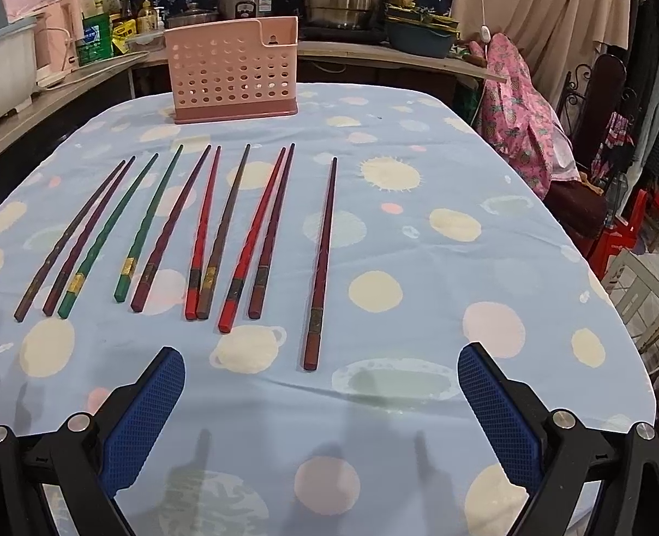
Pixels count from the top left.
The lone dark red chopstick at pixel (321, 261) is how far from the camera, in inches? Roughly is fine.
9
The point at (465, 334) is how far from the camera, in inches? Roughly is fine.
8
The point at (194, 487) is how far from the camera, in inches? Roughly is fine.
5
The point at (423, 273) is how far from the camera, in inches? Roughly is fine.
9
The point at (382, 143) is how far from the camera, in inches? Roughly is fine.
15
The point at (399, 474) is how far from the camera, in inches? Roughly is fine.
5
